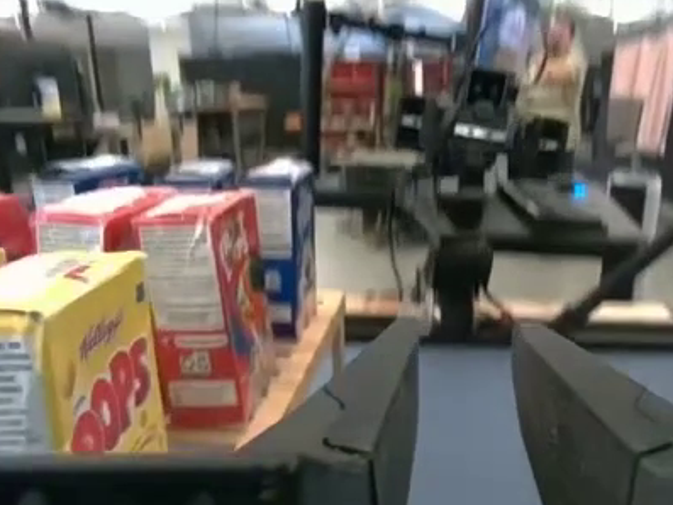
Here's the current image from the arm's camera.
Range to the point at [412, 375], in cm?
Roughly 8.4 cm.
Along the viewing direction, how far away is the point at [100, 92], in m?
Roughly 4.820 m.
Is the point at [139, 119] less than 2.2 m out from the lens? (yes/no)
No.
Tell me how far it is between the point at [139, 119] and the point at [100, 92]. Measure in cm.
Roughly 36.1 cm.
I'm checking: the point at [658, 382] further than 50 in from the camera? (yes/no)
No.
